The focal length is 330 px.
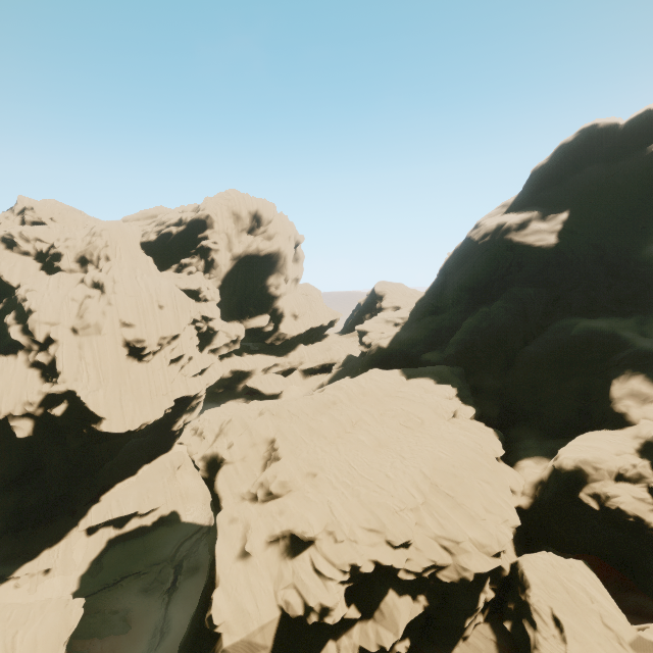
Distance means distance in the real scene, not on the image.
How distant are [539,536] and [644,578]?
18.6 feet

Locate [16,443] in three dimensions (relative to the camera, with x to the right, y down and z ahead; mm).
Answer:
(-38352, 14469, 40438)

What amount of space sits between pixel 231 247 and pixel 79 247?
26292 millimetres

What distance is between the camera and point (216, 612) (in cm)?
1922

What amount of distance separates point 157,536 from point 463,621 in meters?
43.9

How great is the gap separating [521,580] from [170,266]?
6630cm

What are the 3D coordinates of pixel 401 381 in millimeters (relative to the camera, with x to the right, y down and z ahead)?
(8470, 6165, 36875)

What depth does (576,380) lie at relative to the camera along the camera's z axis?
3014cm

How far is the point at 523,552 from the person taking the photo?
1030 inches

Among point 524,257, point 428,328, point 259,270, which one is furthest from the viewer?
point 259,270

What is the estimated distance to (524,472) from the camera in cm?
2617

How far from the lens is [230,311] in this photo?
7812 cm

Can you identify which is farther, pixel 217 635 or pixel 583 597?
pixel 217 635

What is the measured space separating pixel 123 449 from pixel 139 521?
11400 millimetres

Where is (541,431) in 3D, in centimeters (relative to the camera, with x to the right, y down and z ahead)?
(1989, 968, 3023)

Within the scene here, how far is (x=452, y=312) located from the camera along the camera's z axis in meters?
47.7

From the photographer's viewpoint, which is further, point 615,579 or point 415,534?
point 615,579

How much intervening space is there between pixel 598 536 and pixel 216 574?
83.9 feet

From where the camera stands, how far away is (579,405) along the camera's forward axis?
28.8 m

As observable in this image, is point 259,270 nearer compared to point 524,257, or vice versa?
point 524,257

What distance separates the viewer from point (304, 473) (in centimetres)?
2636

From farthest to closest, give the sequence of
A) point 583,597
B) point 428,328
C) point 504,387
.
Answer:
point 428,328
point 504,387
point 583,597

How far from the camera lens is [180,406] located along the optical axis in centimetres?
5653
